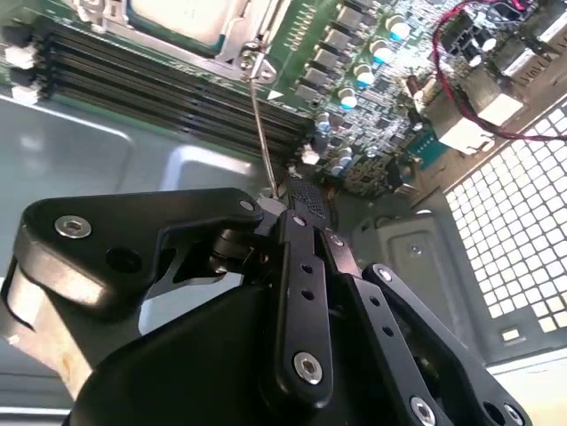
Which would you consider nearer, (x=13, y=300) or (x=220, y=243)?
(x=13, y=300)

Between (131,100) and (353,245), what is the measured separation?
0.510ft

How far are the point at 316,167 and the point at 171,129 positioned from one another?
9.5 cm

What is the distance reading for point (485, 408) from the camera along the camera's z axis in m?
0.080

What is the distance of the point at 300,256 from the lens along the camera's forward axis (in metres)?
0.097

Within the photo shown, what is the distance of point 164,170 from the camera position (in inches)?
7.88

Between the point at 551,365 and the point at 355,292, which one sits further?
the point at 551,365

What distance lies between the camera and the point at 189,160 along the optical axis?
0.214 meters

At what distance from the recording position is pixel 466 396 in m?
0.080

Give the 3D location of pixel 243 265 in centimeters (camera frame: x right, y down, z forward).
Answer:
(-1.3, 1.7, 11.2)

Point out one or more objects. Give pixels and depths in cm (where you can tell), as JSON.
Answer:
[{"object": "thin wire locking lever", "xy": [261, 134]}, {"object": "thin silvery cpu cover", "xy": [235, 40], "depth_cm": 16.0}, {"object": "small square cpu", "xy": [180, 14], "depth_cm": 14.9}]

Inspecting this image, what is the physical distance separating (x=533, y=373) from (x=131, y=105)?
233 millimetres

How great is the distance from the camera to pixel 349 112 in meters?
0.201

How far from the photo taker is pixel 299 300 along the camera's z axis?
79mm

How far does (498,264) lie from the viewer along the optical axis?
6.47 inches

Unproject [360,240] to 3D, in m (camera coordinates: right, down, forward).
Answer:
(0.048, 0.017, 0.222)

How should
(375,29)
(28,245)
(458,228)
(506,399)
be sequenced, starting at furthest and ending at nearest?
(458,228) > (375,29) > (506,399) > (28,245)

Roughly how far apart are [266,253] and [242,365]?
0.159ft
